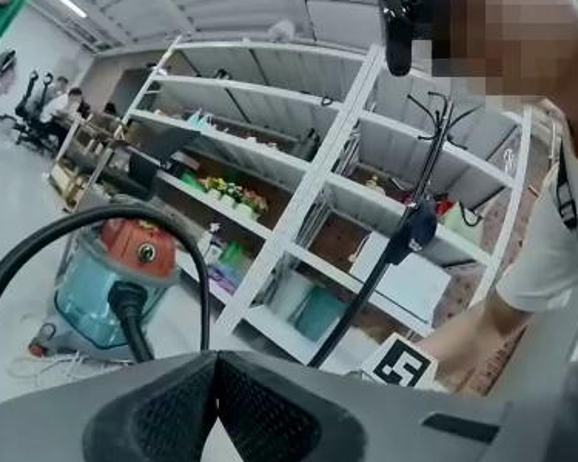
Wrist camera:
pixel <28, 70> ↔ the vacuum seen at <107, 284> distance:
21.6 feet.
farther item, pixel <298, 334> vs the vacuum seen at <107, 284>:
Pixel <298, 334>.
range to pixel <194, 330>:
3.4 feet.
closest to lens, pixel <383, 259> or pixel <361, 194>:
Pixel <383, 259>.
